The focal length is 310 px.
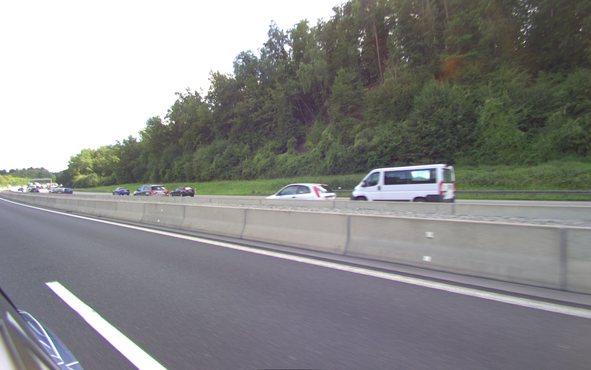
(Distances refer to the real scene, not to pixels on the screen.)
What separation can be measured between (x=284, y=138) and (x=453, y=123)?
34.9 meters

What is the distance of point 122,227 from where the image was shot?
39.6 ft

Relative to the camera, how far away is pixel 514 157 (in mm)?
36702

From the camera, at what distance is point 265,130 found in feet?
251

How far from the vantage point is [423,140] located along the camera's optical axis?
42.2 metres

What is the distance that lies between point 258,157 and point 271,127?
1095 cm

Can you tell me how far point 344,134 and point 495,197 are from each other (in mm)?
49074

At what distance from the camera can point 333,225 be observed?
692 cm

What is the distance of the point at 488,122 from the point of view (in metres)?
38.6

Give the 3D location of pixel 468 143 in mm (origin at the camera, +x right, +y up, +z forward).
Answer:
(23476, 5236, 40641)

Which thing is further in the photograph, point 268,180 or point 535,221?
point 268,180

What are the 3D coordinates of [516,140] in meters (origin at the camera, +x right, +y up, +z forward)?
(26.78, 4.97, 36.47)

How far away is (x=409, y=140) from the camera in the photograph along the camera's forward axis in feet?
141

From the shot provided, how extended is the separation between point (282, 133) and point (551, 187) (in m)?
49.9

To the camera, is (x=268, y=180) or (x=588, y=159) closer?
(x=588, y=159)

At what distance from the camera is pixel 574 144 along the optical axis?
32.9 m

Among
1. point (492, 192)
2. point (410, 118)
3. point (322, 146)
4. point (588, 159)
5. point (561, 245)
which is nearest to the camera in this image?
point (561, 245)

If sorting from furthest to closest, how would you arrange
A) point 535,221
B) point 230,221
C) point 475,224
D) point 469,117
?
1. point 469,117
2. point 230,221
3. point 535,221
4. point 475,224

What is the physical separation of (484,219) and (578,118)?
130 feet

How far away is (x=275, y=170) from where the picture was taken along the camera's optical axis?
61.7m

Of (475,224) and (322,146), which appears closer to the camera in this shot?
(475,224)

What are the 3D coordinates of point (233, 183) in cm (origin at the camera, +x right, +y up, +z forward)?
(-1192, 13, 6418)

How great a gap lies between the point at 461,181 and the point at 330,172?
127 ft
